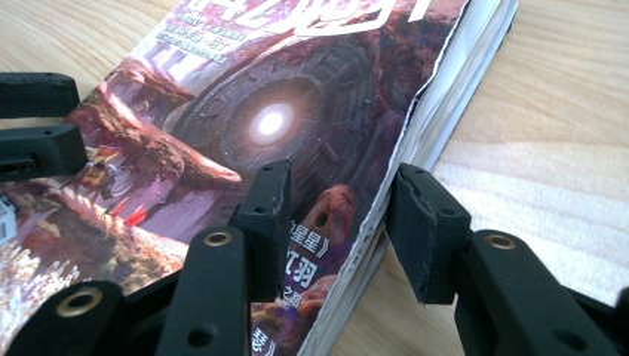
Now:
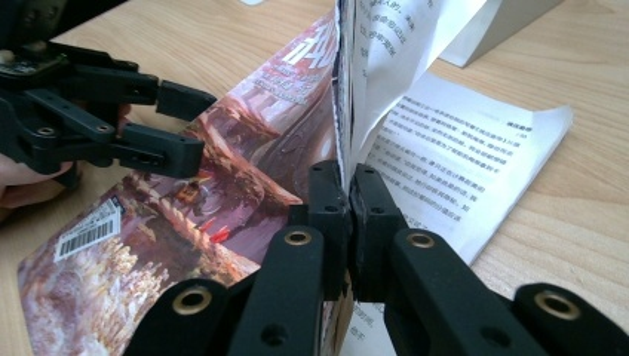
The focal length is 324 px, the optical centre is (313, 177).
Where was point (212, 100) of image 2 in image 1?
[68, 79]
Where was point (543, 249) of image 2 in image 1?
[482, 216]
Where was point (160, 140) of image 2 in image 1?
moved
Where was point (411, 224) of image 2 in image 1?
hidden
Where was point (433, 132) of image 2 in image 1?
hidden
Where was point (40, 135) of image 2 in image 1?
out of view
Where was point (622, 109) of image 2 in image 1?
[566, 16]
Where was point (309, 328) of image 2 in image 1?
on the gripper
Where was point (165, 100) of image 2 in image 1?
out of view
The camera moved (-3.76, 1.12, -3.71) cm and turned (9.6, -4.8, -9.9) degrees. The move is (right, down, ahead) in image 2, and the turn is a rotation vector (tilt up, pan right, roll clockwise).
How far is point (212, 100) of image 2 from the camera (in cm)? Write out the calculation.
Match in image 1: (68, 79)
Lens distortion: small
Without the rotation = (68, 79) rotated by (-9.6, 4.8, 9.9) degrees = (131, 105)
Disparity in x = 131 - 212 = -81 px
Pixels from centre = 131 - 313 = -182 px
Depth = (focal length × move right - pixels from centre × move ahead) / disparity = (324 × (-3.76) - (-182) × (-3.71)) / (-81) = (-1218.24 - 675.22) / (-81) = -1893.46 / (-81) = 23.4 cm
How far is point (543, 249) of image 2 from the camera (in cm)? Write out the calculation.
Match in image 1: (482, 216)
Lens distortion: small
Without the rotation = (482, 216) rotated by (-9.6, 4.8, 9.9) degrees = (511, 310)
Disparity in y = 310 - 249 = 61 px
Pixels from centre = 310 - 177 = 133 px
Depth = (focal length × move down - pixels from centre × move ahead) / disparity = (324 × 1.12 - 133 × (-3.71)) / 61 = (362.88 - (-493.43)) / 61 = 856.31 / 61 = 14.0 cm
